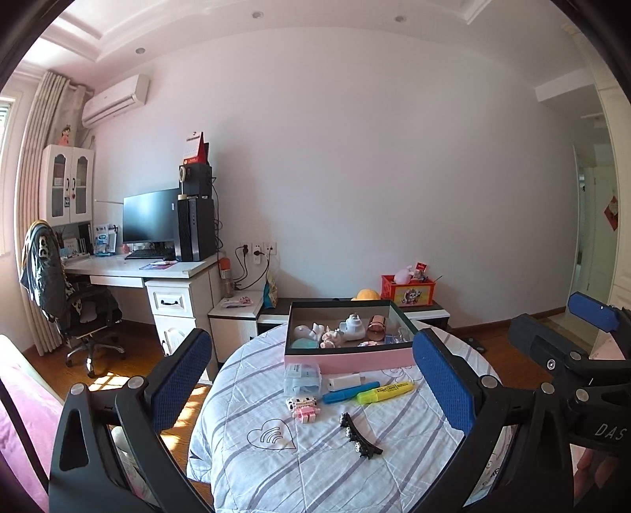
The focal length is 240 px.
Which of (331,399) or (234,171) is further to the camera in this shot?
(234,171)

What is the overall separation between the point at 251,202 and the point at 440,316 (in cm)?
142.4

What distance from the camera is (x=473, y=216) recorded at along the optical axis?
1582 millimetres

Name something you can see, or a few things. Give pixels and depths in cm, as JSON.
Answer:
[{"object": "shallow pink box", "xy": [347, 357], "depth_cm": 42.3}, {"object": "black hair clip", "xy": [357, 437], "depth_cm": 26.3}, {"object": "white charger", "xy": [344, 382], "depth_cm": 36.4}, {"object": "yellow highlighter", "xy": [386, 392], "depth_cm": 35.0}]

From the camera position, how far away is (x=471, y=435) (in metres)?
0.042

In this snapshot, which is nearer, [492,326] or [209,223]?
[209,223]

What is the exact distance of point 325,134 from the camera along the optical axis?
149.3 centimetres

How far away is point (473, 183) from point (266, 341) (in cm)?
188.3

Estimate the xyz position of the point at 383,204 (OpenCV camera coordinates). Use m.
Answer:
(0.497, -0.381, 1.576)

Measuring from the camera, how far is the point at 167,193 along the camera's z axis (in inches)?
55.13

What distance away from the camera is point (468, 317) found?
1736 mm

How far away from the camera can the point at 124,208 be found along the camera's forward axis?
55.53 inches

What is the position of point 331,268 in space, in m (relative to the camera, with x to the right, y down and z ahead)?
(0.139, 0.055, 1.652)

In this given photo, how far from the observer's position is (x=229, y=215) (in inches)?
62.43

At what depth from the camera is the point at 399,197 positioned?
61.70 inches

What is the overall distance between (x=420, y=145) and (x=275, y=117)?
1.058 metres

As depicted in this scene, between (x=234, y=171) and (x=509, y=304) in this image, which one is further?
(x=509, y=304)

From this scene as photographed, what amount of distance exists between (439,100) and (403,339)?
74.63 inches
